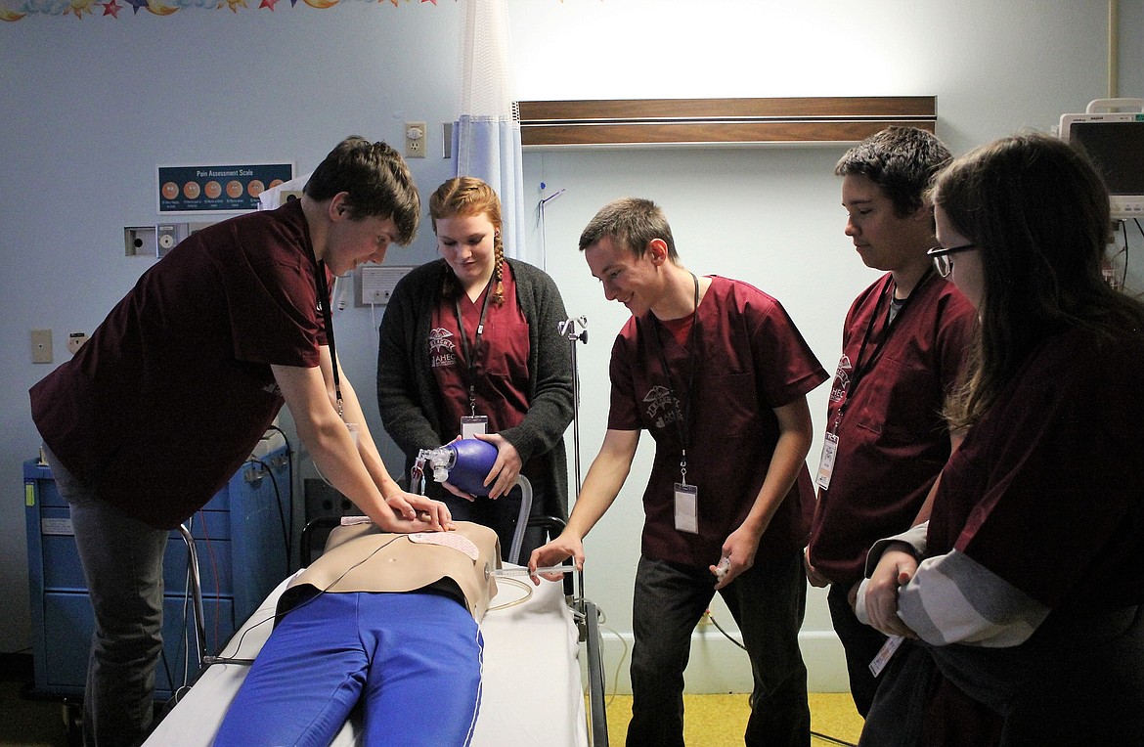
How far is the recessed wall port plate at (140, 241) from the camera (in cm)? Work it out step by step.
Edge pixels: (124, 241), (157, 241)
Actual size ≈ 11.8 cm
Size in pixels = 157 - 124 = 33 px
Focal length ≈ 850 px
Depth = focal length * actual size / size in pixels = 850 * 11.8 / 33 = 303.9 cm
